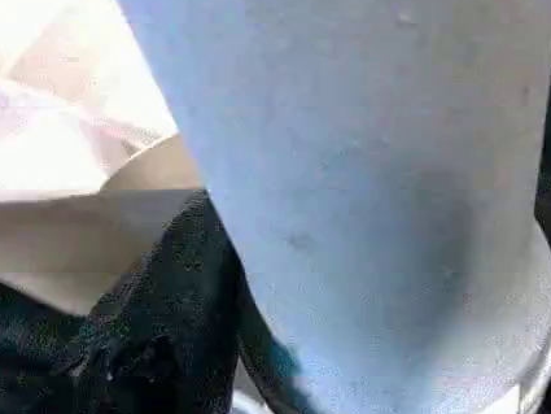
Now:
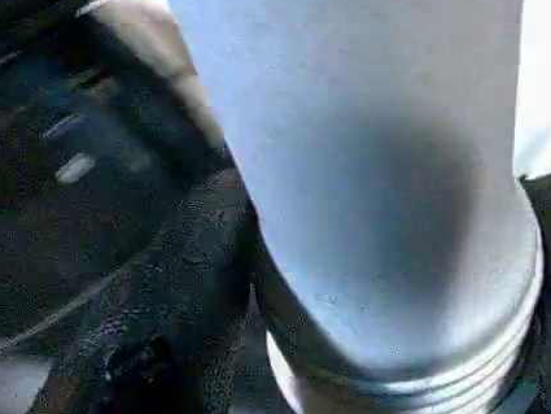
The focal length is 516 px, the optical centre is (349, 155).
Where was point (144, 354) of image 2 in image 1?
on the gripper
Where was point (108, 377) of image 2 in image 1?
on the gripper
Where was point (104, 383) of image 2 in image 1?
on the gripper
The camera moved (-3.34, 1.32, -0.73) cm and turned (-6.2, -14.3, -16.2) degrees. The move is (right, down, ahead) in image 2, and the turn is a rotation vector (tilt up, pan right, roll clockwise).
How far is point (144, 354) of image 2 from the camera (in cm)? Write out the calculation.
Match in image 1: it moves with the camera, so can't triangulate
Depth by eye ≈ 6.2 cm
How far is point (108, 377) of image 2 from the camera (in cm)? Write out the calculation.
Match in image 1: it moves with the camera, so can't triangulate
Depth by eye ≈ 6.0 cm
